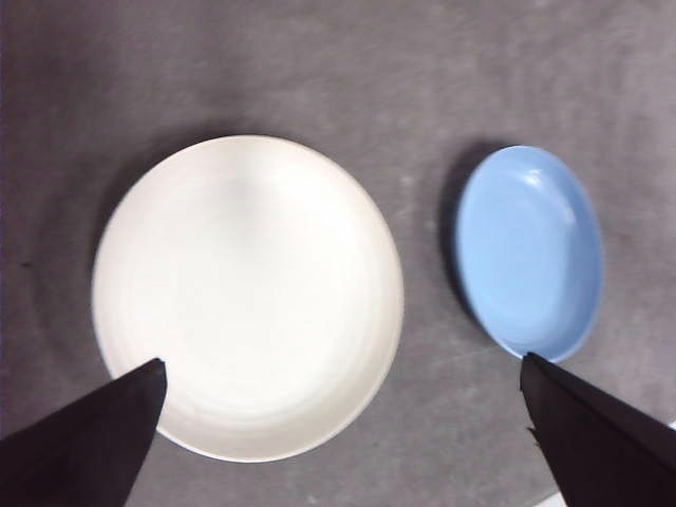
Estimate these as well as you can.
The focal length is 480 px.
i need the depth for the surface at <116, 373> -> ~258 millimeters
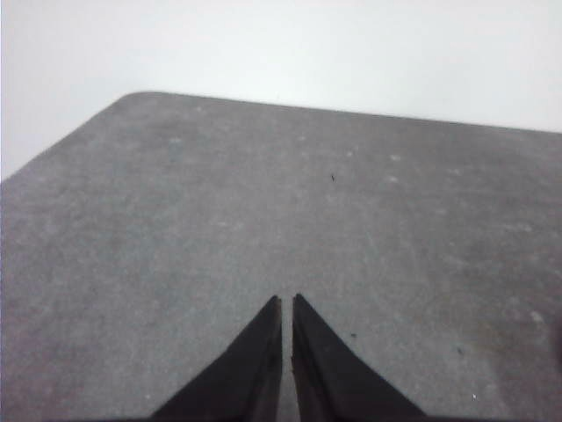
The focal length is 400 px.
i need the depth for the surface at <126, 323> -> ~268 millimeters
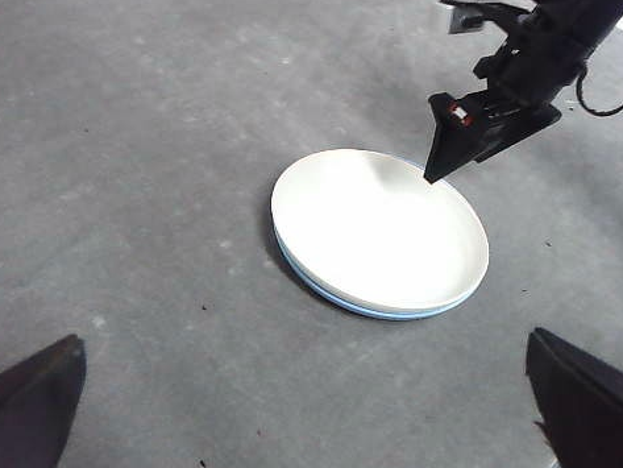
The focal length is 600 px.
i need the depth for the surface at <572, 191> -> ~661 millimeters
